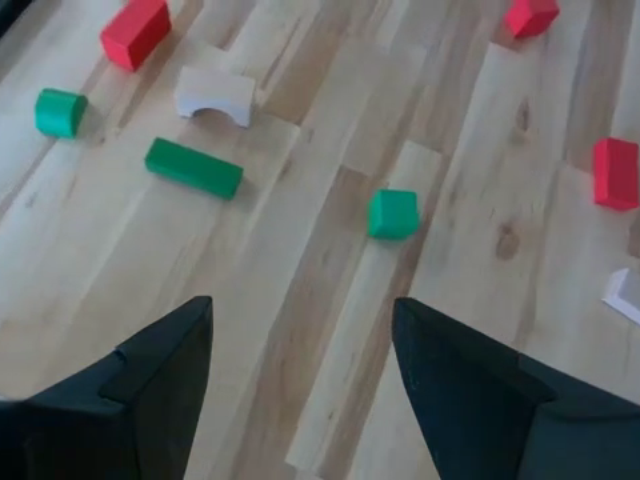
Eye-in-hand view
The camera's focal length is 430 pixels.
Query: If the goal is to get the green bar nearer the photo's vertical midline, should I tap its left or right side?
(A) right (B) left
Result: (B)
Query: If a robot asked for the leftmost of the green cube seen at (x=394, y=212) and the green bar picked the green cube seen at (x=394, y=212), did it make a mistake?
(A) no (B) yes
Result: (B)
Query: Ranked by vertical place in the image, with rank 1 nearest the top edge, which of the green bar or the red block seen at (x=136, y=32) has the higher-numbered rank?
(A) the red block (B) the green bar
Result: (B)
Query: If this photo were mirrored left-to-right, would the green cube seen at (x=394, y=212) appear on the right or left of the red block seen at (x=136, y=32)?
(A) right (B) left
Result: (B)
